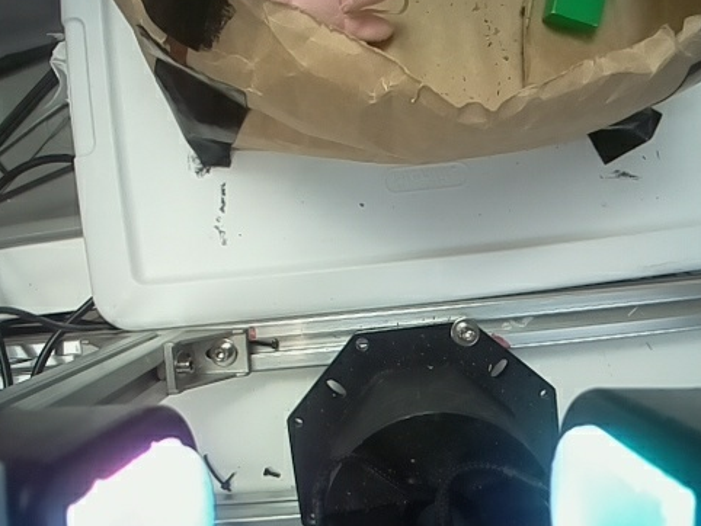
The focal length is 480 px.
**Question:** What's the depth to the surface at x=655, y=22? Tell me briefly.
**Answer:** The camera is 9.9 inches from the surface at x=655, y=22.

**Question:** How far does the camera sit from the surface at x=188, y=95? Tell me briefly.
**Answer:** Its depth is about 8.5 inches.

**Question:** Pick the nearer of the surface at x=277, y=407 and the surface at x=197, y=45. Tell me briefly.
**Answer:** The surface at x=197, y=45, by the look of it.

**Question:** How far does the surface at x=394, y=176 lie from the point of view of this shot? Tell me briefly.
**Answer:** I'd estimate 11.3 inches.

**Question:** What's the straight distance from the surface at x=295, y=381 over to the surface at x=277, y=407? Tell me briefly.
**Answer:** Somewhere around 0.8 inches.

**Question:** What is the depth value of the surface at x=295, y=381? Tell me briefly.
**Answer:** It's about 11.9 inches away.

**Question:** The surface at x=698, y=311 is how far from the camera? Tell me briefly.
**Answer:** I'd estimate 11.1 inches.

